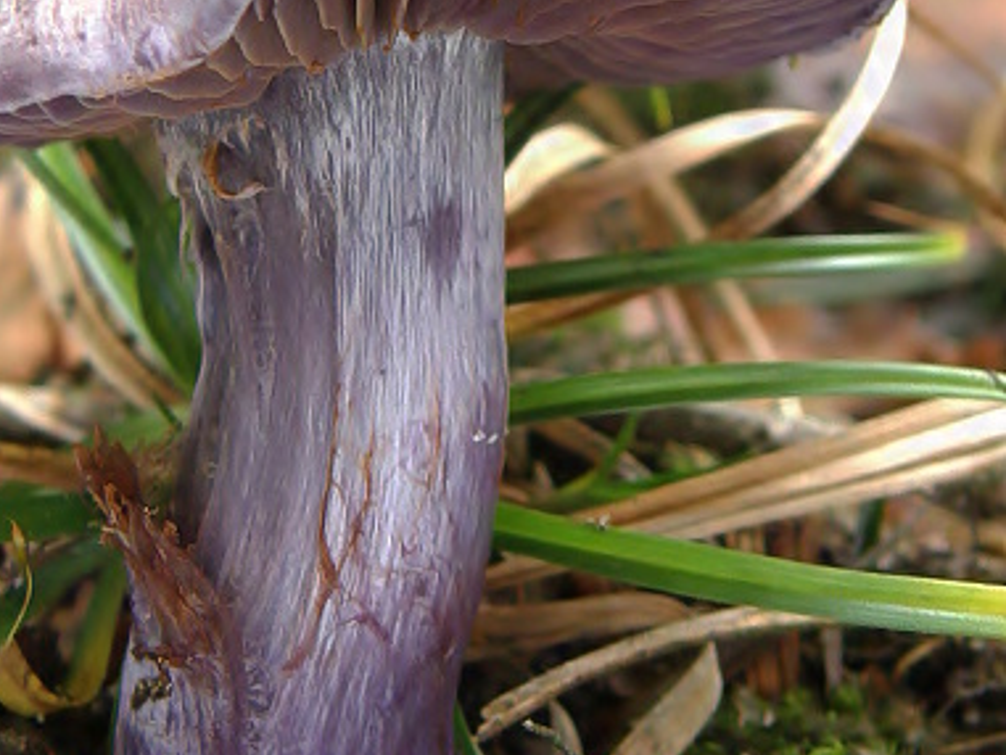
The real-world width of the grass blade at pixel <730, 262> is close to 0.1 inches.
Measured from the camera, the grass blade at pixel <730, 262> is 7.8 inches away.
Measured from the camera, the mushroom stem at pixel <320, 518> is 6.8 inches away.
